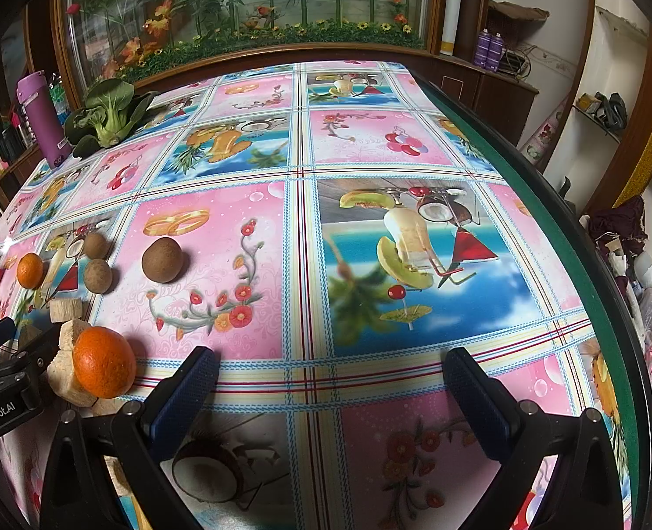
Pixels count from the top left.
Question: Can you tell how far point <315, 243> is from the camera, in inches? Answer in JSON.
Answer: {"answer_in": 5.9}

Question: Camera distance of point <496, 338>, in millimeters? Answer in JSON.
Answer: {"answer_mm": 111}

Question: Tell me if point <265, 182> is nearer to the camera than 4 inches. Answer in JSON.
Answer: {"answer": false}

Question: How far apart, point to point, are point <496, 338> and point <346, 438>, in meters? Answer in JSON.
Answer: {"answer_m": 0.086}

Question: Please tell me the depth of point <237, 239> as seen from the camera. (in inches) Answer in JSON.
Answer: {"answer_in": 6.0}

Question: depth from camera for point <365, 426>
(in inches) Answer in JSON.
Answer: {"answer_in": 3.6}

